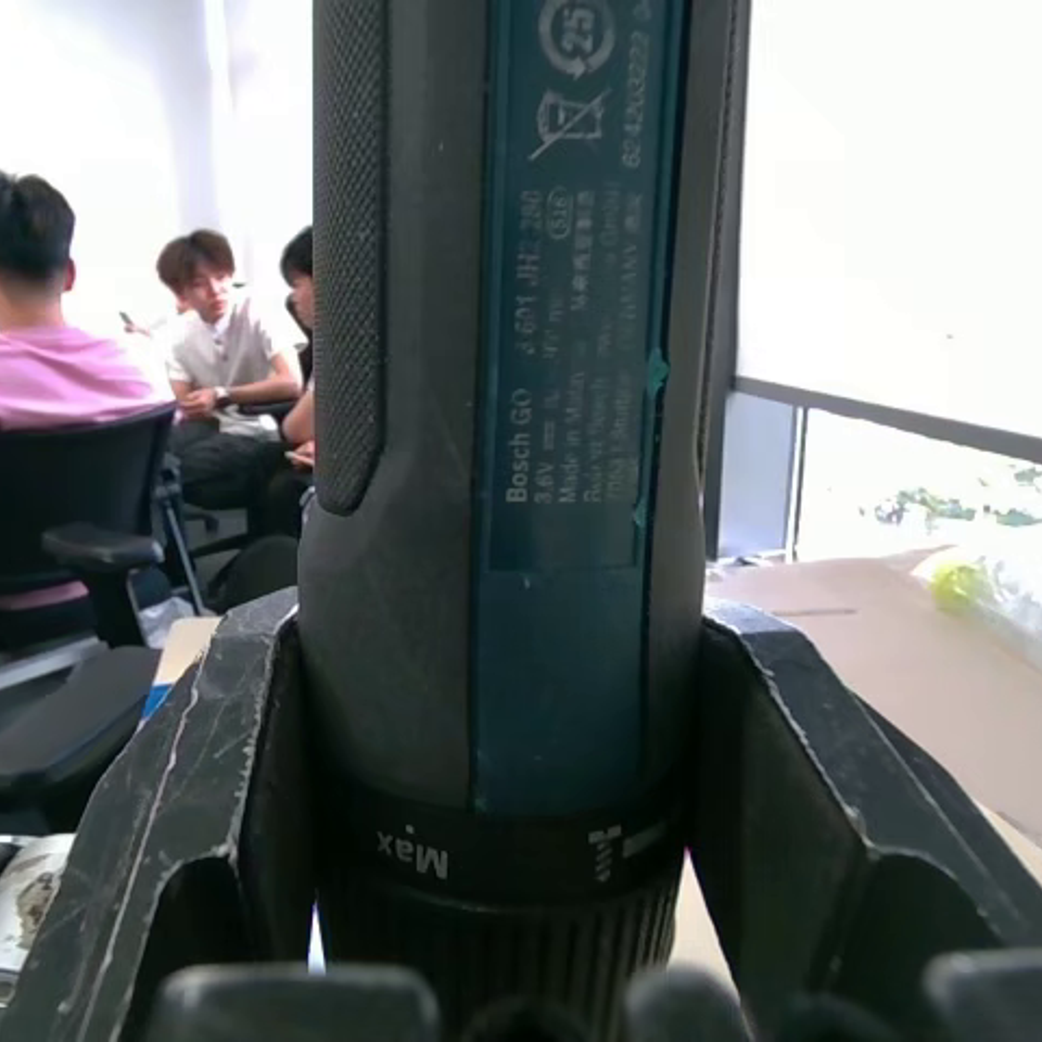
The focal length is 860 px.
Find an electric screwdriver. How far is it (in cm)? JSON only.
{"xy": [502, 563], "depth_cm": 6.5}
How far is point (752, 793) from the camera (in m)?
0.069
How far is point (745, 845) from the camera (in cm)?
7.0
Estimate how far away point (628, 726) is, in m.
0.072
